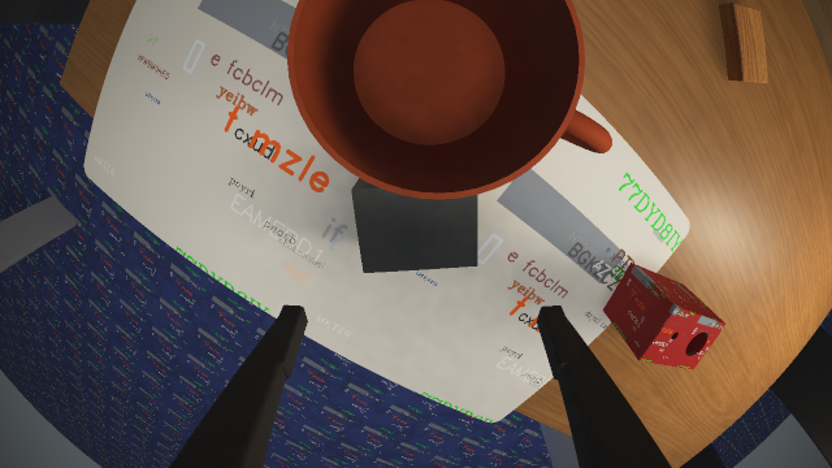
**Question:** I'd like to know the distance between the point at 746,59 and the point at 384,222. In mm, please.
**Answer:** 291

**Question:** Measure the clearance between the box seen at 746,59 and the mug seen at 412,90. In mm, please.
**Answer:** 167

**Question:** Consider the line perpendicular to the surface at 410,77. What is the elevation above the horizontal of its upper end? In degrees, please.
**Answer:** 90

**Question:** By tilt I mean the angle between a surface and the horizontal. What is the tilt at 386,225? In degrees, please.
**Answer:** 0

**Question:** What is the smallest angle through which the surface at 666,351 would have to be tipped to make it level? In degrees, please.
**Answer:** 0

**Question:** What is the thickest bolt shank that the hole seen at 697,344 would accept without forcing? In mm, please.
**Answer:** 23

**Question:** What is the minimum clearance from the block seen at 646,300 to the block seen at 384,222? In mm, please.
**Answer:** 131

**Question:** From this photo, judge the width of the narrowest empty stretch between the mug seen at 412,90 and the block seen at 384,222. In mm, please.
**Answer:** 11

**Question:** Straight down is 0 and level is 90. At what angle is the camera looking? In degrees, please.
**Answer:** 23

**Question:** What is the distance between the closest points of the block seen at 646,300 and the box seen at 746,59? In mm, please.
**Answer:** 169

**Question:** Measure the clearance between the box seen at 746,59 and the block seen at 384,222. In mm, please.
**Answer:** 227

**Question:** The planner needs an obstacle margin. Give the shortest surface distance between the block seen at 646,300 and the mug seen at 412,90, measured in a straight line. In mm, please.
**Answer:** 119

